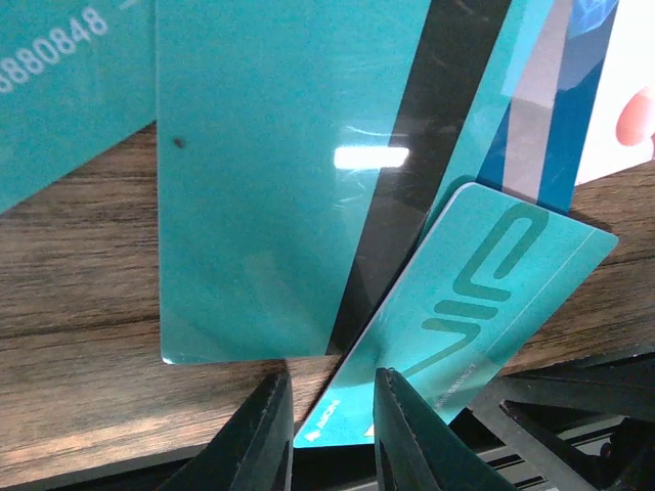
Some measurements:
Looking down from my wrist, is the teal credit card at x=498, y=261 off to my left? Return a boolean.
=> False
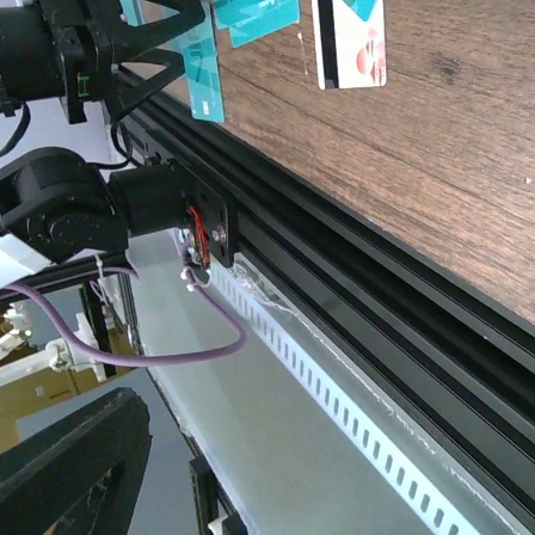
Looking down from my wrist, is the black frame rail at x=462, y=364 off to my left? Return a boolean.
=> False
